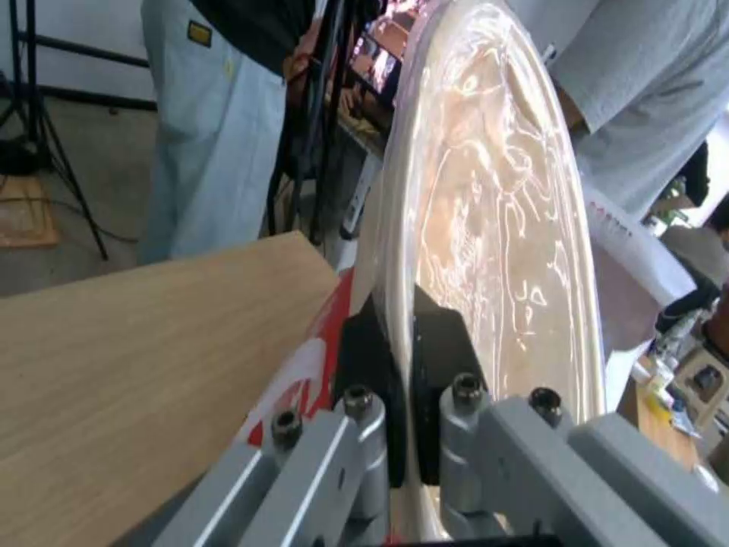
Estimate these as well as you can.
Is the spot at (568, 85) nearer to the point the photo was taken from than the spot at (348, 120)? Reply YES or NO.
YES
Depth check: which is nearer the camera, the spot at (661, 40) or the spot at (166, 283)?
The spot at (166, 283)
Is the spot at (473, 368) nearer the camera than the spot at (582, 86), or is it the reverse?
The spot at (473, 368)
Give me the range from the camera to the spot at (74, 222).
157 cm
